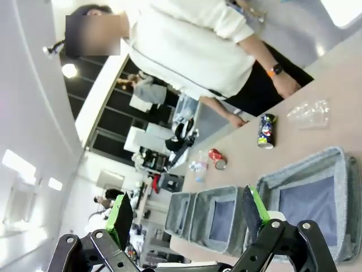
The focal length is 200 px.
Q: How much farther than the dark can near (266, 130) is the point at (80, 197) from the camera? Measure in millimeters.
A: 4353 mm.
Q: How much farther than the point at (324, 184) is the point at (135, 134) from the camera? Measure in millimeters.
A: 4195 mm.
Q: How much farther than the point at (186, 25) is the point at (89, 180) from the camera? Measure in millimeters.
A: 4600 mm.
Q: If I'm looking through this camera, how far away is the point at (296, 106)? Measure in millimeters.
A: 564 mm.
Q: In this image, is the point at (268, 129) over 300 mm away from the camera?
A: Yes.
